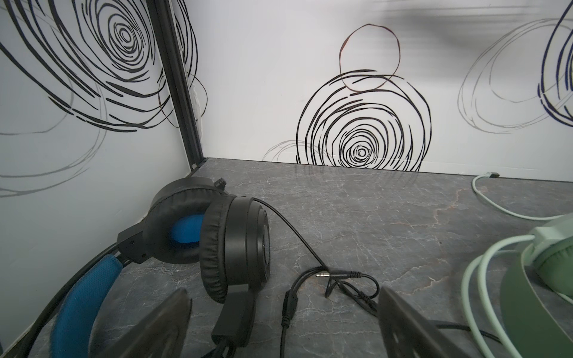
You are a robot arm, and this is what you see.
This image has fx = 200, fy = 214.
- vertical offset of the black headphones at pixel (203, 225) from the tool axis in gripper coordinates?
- Down: 2.5 cm
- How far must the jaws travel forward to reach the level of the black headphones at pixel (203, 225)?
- Approximately 8.3 cm
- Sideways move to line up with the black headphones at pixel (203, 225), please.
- Left: 7.0 cm
